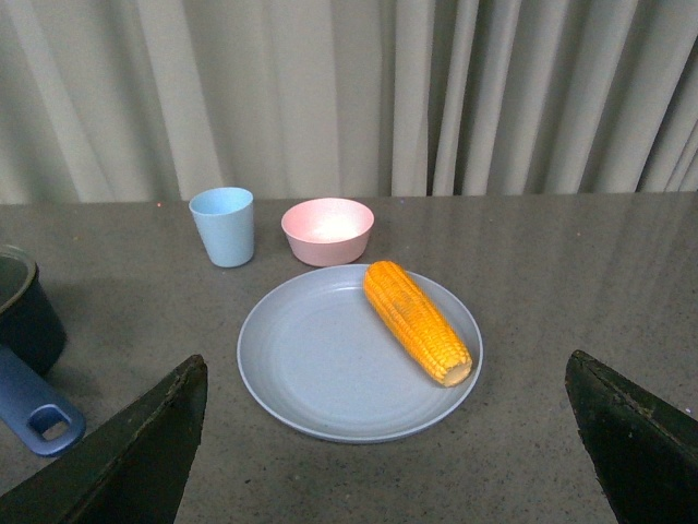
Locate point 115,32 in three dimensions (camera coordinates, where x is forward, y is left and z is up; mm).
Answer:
(600, 327, 328)

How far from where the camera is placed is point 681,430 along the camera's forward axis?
2.82 inches

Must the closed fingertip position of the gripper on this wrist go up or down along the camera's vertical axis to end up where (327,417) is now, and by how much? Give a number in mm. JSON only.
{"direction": "down", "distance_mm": 102}

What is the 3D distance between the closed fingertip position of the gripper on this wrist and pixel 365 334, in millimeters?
343

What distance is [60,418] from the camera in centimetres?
27.0

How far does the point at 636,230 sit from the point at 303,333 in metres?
0.517

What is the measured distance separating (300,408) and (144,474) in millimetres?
305

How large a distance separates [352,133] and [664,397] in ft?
1.676

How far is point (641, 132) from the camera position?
0.659 m

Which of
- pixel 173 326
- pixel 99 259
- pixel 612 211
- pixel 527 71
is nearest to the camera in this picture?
pixel 173 326

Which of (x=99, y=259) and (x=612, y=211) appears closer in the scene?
(x=99, y=259)

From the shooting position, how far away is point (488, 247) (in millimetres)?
591

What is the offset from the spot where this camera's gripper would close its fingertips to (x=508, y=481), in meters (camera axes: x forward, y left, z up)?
(0.214, -0.109, -0.135)

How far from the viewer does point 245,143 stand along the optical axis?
0.704m

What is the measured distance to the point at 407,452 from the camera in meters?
0.336

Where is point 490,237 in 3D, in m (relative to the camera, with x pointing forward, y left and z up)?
(0.615, -0.200, 0.042)

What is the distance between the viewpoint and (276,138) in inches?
27.26

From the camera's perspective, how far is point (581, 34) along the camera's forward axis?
0.612 meters

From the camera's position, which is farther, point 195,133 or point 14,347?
point 195,133

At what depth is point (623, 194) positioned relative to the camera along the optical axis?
28.83 inches

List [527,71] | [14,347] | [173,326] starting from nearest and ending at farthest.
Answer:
[14,347]
[173,326]
[527,71]

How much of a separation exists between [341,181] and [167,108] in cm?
28.2

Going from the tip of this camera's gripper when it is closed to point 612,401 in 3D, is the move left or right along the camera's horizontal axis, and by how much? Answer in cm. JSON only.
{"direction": "right", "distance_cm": 4.3}

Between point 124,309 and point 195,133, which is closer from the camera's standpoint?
point 124,309

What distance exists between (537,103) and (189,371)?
0.687 meters

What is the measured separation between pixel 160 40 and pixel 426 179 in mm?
439

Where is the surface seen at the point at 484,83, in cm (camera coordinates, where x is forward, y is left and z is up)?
(61.7, -19.4, 26.2)
